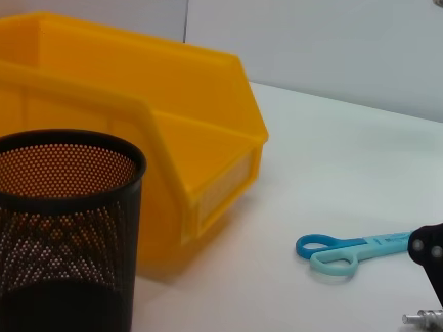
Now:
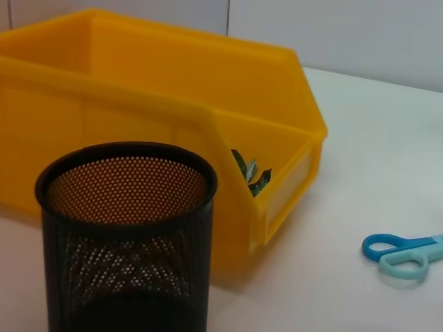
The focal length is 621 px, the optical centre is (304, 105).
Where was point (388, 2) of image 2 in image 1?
[338, 22]
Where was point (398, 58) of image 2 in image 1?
[347, 77]
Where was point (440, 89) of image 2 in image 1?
[387, 108]
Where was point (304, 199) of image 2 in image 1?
[244, 202]
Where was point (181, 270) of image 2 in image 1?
[106, 248]
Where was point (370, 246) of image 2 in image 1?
[304, 246]
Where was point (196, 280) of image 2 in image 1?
[122, 261]
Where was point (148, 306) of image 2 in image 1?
[72, 283]
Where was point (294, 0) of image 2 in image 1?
[248, 17]
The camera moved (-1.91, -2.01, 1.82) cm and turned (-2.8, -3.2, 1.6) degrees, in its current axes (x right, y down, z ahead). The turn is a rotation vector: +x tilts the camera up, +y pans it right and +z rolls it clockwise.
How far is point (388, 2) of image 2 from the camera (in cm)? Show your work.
Match in image 1: (338, 22)
Lens distortion: small
With the camera's turn undone = (338, 22) rotated by (2.8, 3.2, -1.6) degrees = (371, -11)
Parallax in x = 371 - 388 = -17 px
Pixels from centre = 371 - 304 = 67 px
Depth = (focal length × move right - pixels from centre × move ahead) / parallax = (621 × (-1.91) - 67 × 1.82) / (-17) = (-1186.11 - 121.94) / (-17) = -1308.05 / (-17) = 76.9 cm
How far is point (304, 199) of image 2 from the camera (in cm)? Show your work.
Match in image 1: (244, 202)
Lens distortion: small
With the camera's turn undone = (244, 202) rotated by (2.8, 3.2, -1.6) degrees = (281, 172)
Parallax in y = 172 - 199 = -27 px
Pixels from centre = 172 - 105 = 67 px
Depth = (focal length × move down - pixels from centre × move ahead) / parallax = (621 × (-2.01) - 67 × 1.82) / (-27) = (-1248.21 - 121.94) / (-27) = -1370.15 / (-27) = 50.7 cm
